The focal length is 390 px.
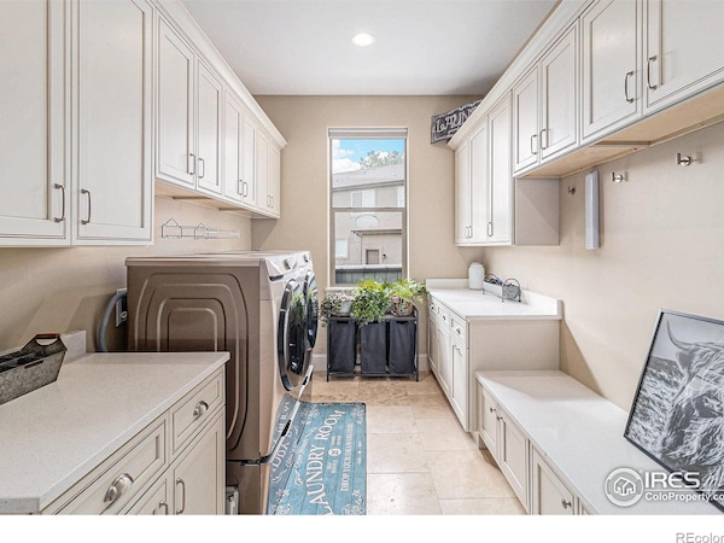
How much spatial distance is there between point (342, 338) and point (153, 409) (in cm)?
282

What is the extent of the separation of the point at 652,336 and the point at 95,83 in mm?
2278

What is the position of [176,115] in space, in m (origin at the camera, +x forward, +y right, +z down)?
(1.90, -0.89, -0.75)

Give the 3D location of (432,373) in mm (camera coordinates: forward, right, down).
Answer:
(3991, 717, 1035)

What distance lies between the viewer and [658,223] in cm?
165

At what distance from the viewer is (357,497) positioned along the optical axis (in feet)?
6.79

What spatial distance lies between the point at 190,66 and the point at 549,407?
248 cm

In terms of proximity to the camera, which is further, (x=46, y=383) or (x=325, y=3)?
(x=325, y=3)

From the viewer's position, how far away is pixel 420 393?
138 inches

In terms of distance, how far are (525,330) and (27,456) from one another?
2429mm

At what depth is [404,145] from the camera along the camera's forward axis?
4237 mm

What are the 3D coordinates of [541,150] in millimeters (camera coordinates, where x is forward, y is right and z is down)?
(2133, 976, -660)

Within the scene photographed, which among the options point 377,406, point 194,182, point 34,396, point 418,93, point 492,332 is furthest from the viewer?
point 418,93

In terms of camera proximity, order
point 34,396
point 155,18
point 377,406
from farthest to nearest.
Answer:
point 377,406, point 155,18, point 34,396

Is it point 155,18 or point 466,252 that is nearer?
point 155,18

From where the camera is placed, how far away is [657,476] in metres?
1.32

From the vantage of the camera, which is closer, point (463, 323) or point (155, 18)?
point (155, 18)

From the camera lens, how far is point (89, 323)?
181cm

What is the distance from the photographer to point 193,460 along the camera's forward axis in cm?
139

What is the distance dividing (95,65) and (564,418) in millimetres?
2309

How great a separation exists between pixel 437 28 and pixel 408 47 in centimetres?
32

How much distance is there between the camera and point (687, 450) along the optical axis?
129 cm

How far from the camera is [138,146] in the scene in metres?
1.59
